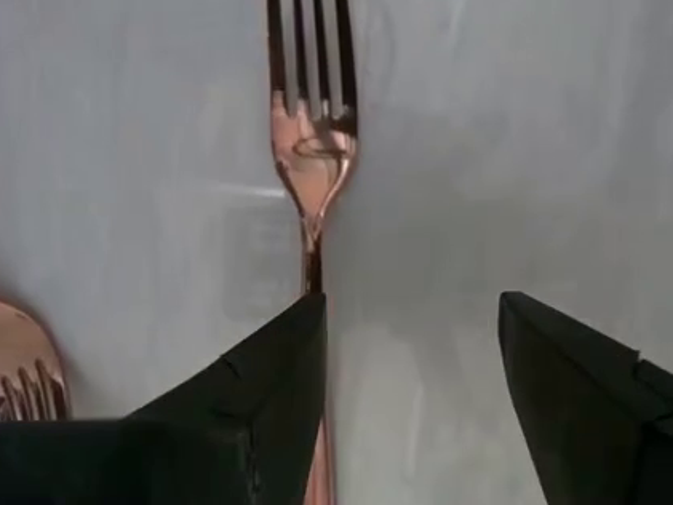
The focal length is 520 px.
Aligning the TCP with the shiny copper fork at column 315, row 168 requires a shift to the left.
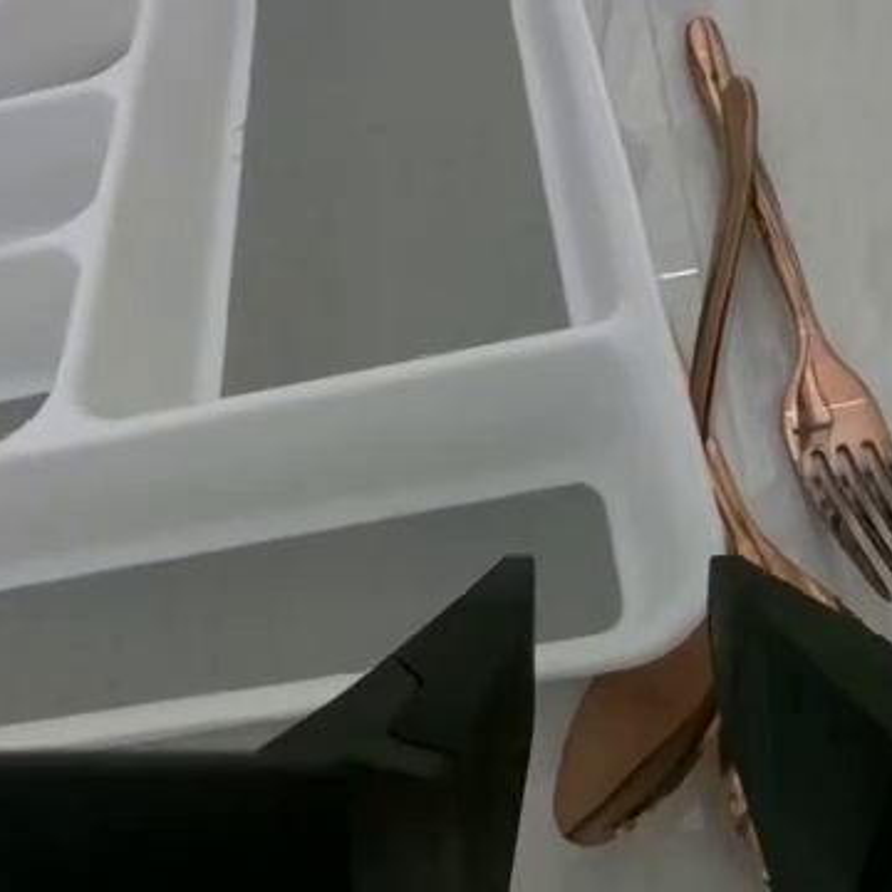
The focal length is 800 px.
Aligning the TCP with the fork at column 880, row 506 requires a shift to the right.
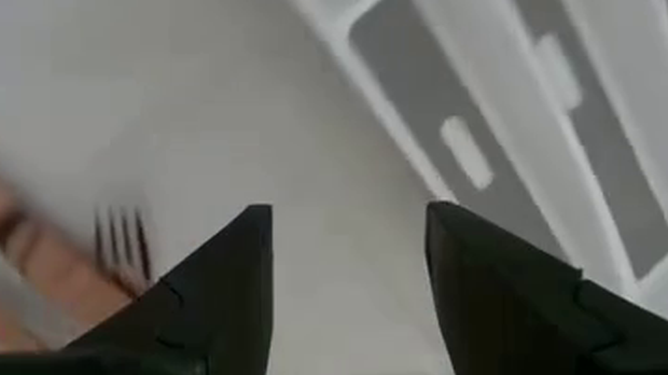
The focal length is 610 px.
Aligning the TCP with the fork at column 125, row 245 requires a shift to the left.
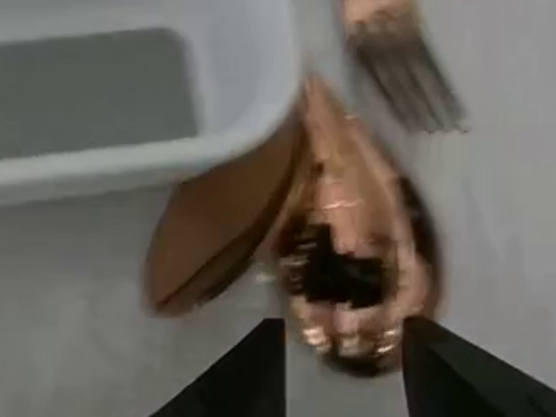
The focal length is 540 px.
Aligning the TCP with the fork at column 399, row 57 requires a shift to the right.
